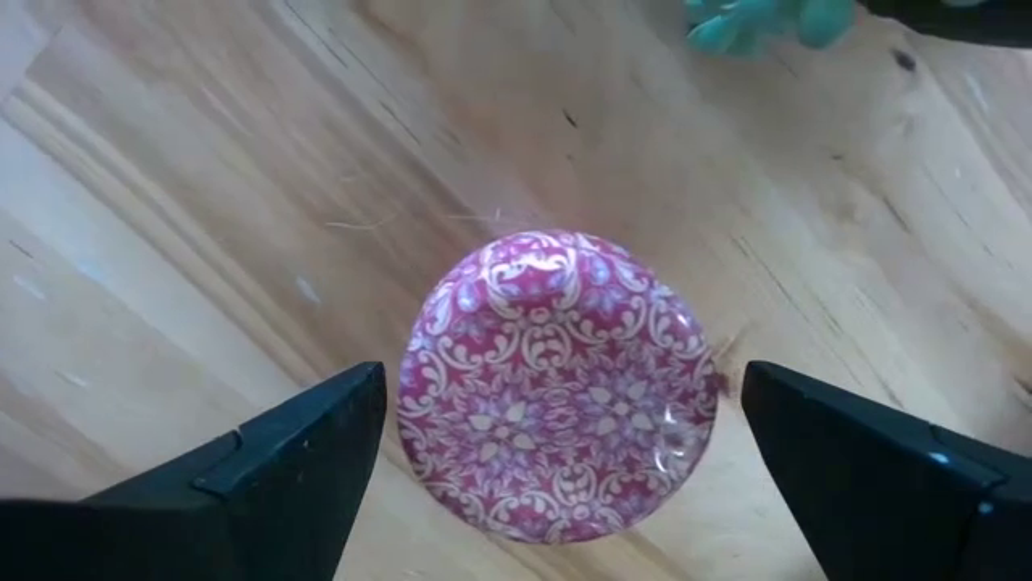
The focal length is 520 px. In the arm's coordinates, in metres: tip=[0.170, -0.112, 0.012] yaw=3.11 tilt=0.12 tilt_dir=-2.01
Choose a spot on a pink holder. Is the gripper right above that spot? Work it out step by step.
Pink holder: pixel (555, 380)
Going straight down, the gripper lands at: (577, 378)
Gap right in the image ≈ -0.005 m
Gap up in the image ≈ 0.005 m
Image right, in the arm's axes = (cos(yaw), sin(yaw)) = (cos(3.11), sin(3.11)) = (-1.000, 0.032)
Image up, in the arm's axes = (-sin(yaw), cos(yaw)) = (-0.032, -1.000)
Move = gap right × image right + gap up × image up = -0.005 × (-1.000, 0.032) + 0.005 × (-0.032, -1.000) = (0.005, -0.005) m
Target = tip + move = (0.170, -0.112) + (0.005, -0.005) = (0.175, -0.117) m
Distance to move = √(0.005² + (-0.005)²) = 0.007 m
Lined up (within 0.02 m)? 0.007 < 0.02, so yes
